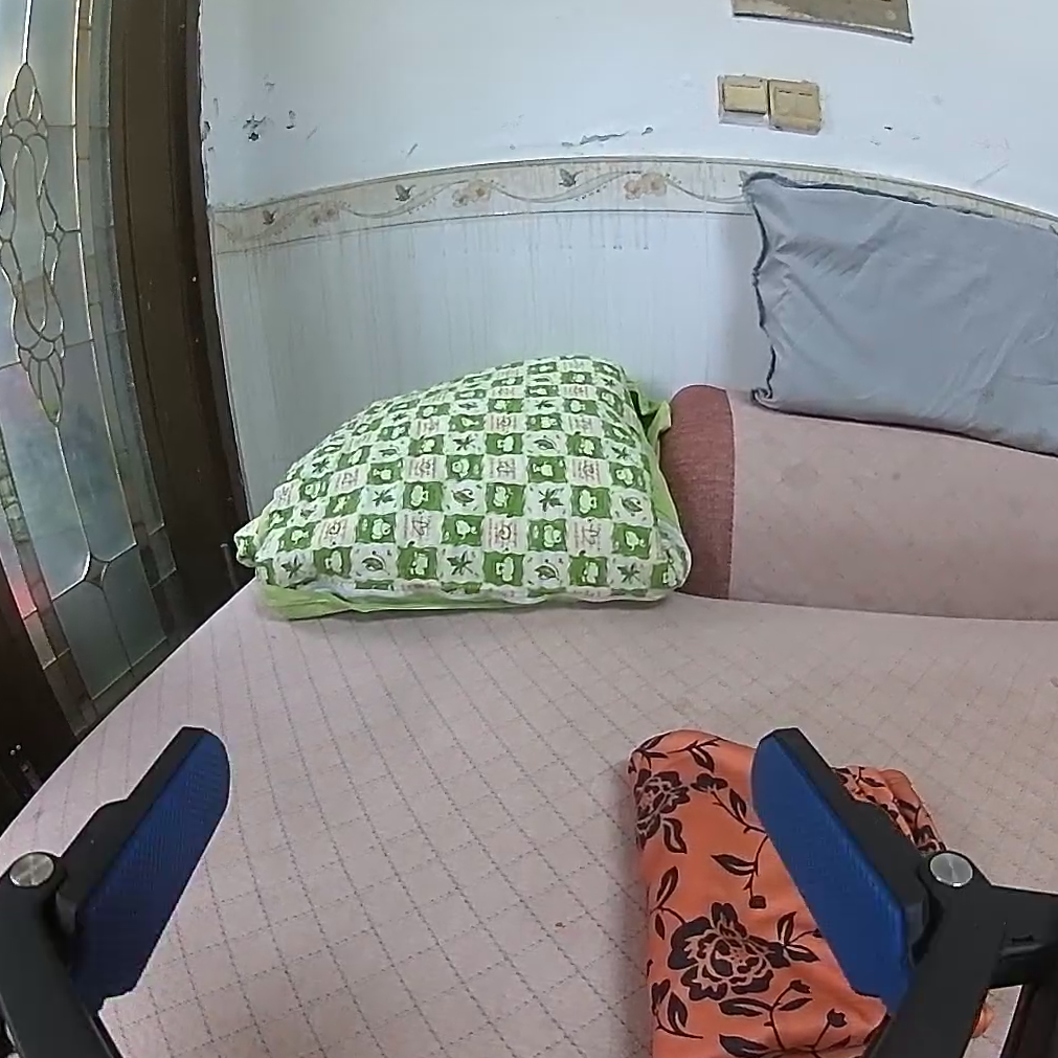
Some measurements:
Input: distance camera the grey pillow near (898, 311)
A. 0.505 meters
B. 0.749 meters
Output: B
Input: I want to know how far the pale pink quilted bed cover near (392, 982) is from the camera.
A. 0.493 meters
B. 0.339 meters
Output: B
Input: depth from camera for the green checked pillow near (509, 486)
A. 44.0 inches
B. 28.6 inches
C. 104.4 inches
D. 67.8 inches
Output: B
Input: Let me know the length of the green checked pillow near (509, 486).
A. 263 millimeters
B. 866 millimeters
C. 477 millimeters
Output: C
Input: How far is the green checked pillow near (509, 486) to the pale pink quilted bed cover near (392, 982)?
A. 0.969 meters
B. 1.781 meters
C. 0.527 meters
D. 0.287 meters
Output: C
